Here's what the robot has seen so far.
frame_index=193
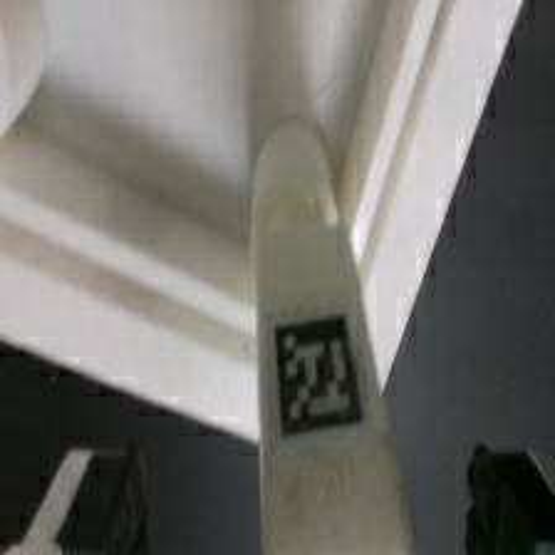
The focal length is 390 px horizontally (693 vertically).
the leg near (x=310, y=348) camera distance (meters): 0.102
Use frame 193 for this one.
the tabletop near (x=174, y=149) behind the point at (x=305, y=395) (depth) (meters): 0.060
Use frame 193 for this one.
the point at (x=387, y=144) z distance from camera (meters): 0.135
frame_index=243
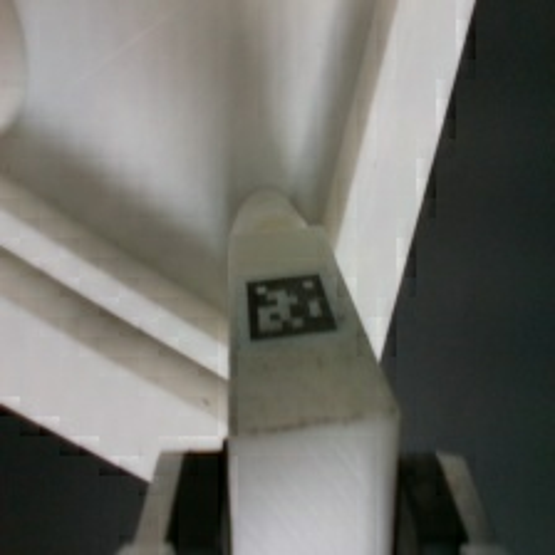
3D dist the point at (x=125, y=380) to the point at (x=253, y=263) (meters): 0.069
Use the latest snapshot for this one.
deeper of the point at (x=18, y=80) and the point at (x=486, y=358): point at (x=486, y=358)
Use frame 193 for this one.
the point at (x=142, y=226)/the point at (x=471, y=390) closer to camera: point at (x=142, y=226)
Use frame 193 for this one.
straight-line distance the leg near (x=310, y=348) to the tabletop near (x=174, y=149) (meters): 0.083
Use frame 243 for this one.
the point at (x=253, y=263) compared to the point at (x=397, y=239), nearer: point at (x=253, y=263)
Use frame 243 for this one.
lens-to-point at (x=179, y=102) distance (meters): 0.154
